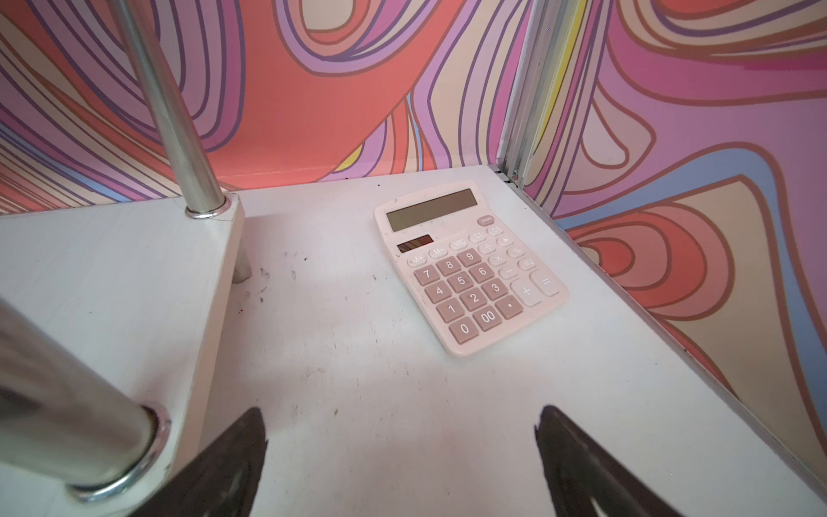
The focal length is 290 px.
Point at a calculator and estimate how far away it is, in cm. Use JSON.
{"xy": [483, 288], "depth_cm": 23.9}
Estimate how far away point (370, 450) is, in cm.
16.8
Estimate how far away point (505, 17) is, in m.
0.358
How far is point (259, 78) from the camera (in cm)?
34.6
